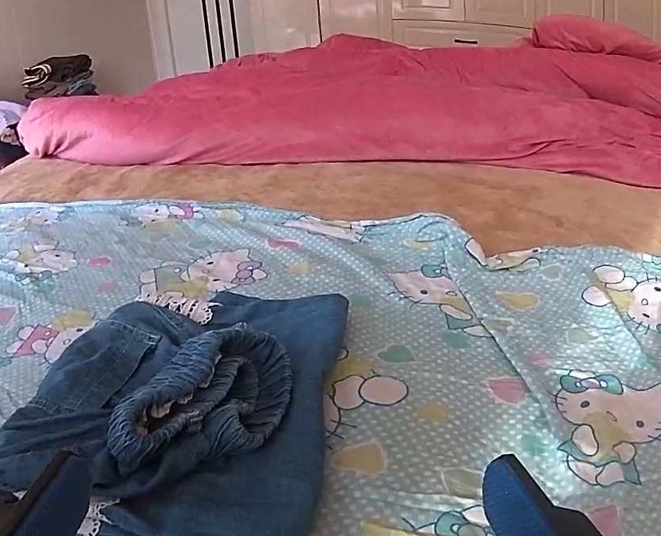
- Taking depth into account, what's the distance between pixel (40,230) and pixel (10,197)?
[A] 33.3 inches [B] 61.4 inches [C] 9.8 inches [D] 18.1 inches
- [C] 9.8 inches
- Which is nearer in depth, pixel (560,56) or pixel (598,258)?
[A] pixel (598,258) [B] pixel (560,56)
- [A] pixel (598,258)
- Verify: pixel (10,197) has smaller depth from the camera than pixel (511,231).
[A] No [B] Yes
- [A] No
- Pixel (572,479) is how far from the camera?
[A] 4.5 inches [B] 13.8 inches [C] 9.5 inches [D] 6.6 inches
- [C] 9.5 inches
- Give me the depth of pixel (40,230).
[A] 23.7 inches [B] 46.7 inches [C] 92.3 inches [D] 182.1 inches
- [A] 23.7 inches
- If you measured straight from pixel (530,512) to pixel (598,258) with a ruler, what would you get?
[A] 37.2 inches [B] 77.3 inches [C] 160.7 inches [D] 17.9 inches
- [D] 17.9 inches
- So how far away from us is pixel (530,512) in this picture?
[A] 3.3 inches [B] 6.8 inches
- [A] 3.3 inches
